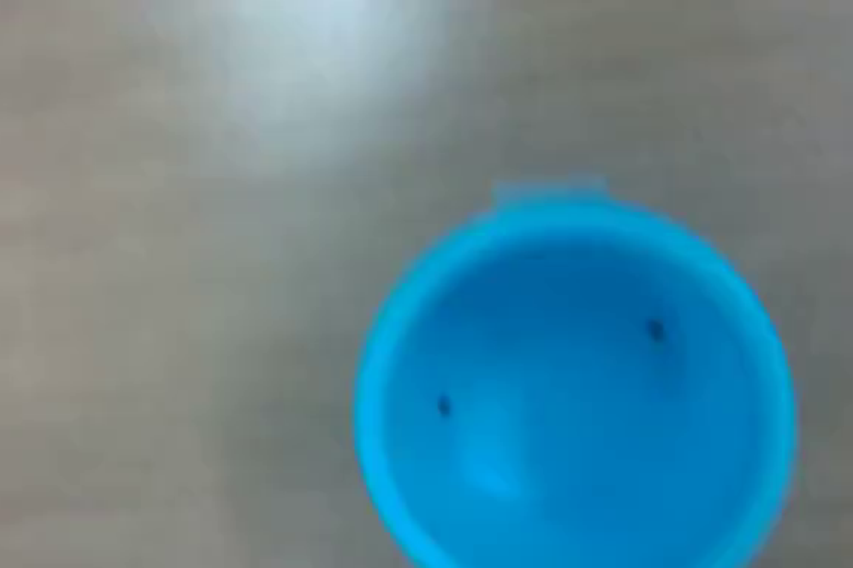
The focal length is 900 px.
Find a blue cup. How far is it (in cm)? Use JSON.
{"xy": [574, 395], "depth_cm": 27.9}
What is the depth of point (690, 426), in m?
0.257
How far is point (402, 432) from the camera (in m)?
0.242
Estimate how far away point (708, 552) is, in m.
0.216
